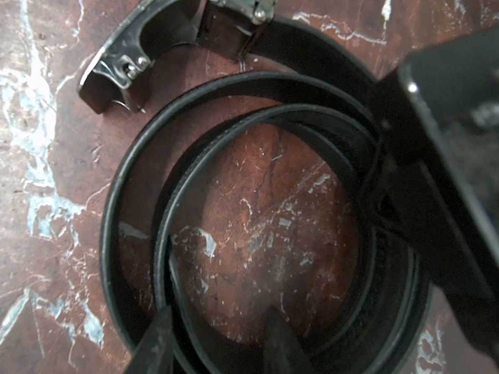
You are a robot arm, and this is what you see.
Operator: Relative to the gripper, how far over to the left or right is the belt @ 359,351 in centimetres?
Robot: 6.6 centimeters to the right.
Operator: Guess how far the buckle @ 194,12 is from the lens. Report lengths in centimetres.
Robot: ~11.7 centimeters.
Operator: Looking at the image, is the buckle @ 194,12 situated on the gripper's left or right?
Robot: Left.
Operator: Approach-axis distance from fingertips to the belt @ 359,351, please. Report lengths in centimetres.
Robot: ~1.9 centimeters.
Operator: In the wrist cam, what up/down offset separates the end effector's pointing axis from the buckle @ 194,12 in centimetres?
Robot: 8.6 centimeters up.
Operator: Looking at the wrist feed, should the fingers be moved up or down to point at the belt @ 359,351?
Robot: Down.
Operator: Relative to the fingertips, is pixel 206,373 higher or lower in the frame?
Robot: Lower.
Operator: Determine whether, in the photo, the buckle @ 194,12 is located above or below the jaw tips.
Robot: Above.
